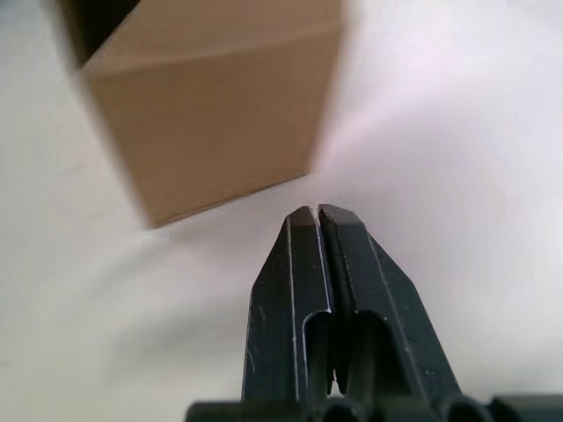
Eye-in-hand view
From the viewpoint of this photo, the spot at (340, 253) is 2.8 inches away.
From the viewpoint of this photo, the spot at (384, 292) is 2.5 inches away.
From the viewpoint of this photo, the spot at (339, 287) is 2.6 inches away.
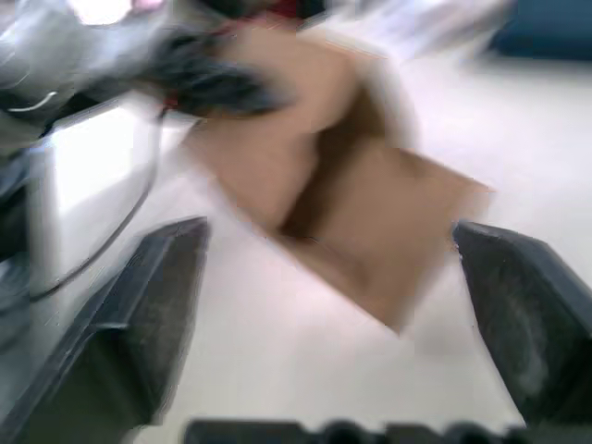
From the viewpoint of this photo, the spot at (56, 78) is 9.7 inches away.
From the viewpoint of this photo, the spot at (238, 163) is 8.5 inches away.
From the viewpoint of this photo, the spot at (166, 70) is 8.6 inches away.
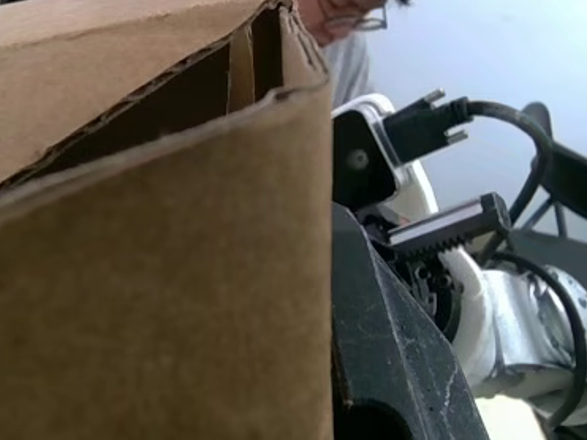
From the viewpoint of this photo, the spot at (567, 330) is 12.0 inches away.
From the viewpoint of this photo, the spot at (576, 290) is 12.3 inches away.
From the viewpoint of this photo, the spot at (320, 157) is 2.5 inches away.
